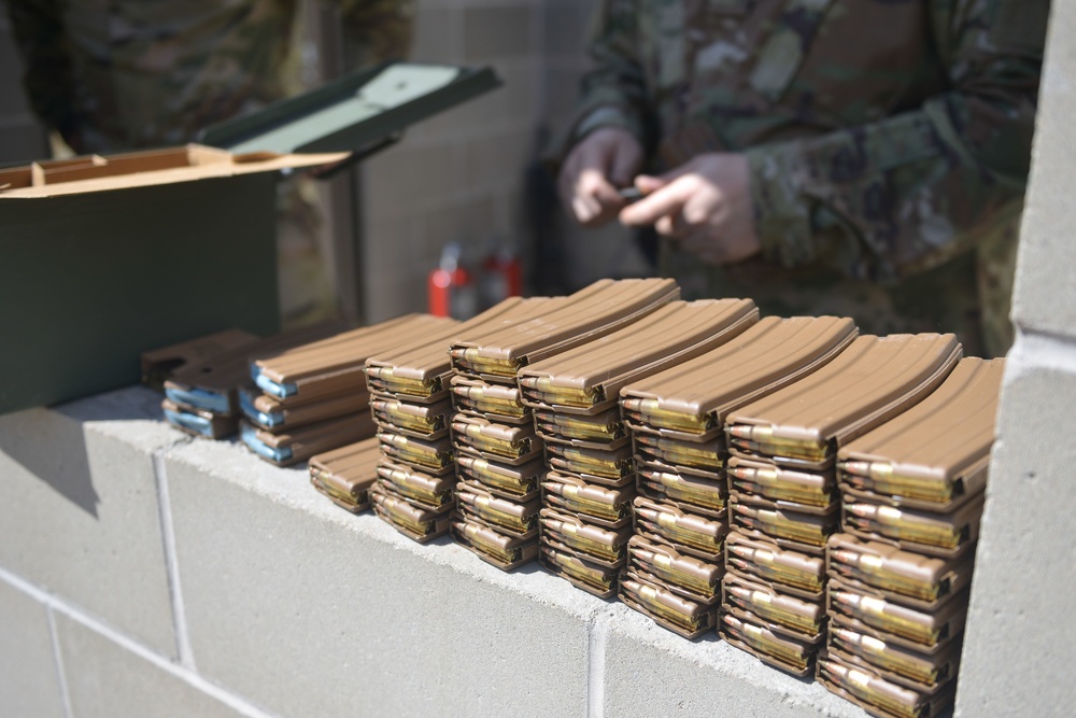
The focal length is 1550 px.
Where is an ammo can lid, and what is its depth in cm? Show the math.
Pixel: (354, 110)
Endpoints: (201, 142), (496, 75)
Apparent span = sqrt((496 - 201)^2 + (142 - 75)^2) = 303 px
Physical span ≈ 25.0 cm
Depth = focal length * physical span / apparent span = 1550 * 25.0 / 303 = 127.9 cm
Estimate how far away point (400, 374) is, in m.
1.02
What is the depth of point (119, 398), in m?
1.22
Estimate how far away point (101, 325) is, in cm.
119.5
